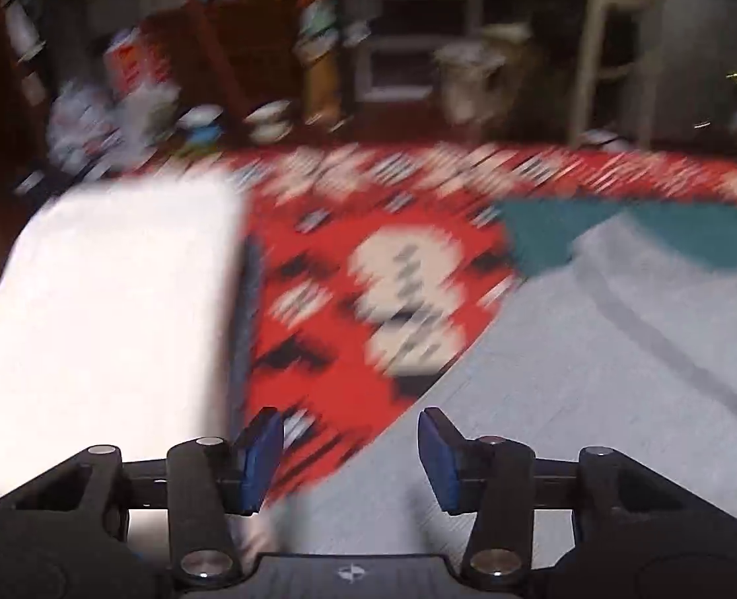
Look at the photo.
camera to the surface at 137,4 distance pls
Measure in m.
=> 1.526
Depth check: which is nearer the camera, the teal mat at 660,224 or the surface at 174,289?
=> surface at 174,289
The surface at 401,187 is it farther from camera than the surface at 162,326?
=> Yes.
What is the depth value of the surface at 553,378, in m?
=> 0.251
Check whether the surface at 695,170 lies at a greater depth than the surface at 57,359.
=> Yes.
